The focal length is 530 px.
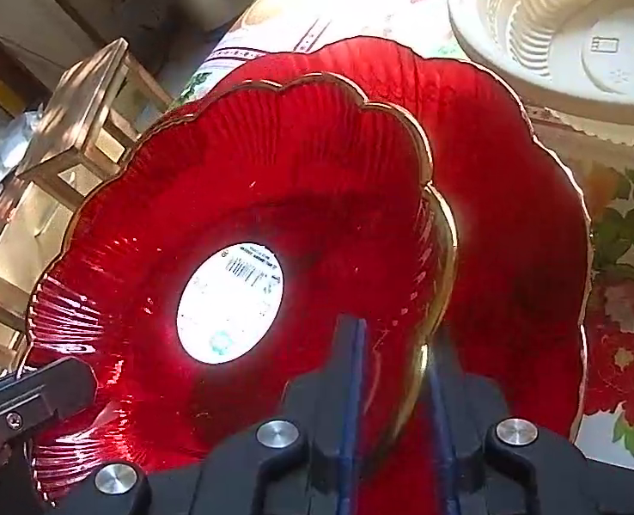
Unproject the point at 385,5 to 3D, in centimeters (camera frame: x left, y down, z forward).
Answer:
(-3.5, -13.5, 26.0)

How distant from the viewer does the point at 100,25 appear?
5.801 feet

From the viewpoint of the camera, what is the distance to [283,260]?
0.573 feet

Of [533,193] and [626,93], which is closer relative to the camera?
[533,193]

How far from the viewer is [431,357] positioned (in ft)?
0.333

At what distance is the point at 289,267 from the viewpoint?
17.2 cm

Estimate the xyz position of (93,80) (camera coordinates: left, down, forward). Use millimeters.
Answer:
(556, -409, 1155)

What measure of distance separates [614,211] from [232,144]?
0.139 metres

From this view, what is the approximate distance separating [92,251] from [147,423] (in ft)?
0.230

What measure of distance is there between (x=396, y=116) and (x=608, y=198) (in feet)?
0.257

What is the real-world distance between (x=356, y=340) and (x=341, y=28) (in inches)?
8.28

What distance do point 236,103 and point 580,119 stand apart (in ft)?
0.397

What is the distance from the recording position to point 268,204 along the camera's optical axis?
0.190 meters

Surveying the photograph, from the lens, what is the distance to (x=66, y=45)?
1694 millimetres

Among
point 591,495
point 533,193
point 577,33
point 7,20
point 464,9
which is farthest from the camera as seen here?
point 7,20

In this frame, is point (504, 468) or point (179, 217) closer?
point (504, 468)

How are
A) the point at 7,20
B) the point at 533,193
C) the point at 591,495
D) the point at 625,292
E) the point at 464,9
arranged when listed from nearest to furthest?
the point at 591,495, the point at 533,193, the point at 625,292, the point at 464,9, the point at 7,20

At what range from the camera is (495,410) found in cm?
8.5

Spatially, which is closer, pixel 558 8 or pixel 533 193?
pixel 533 193

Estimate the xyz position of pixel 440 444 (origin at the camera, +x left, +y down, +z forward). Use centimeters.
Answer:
(-1.9, 3.0, 7.9)

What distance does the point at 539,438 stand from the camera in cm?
7.5

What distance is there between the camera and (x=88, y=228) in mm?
199

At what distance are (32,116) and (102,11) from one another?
1.741 feet
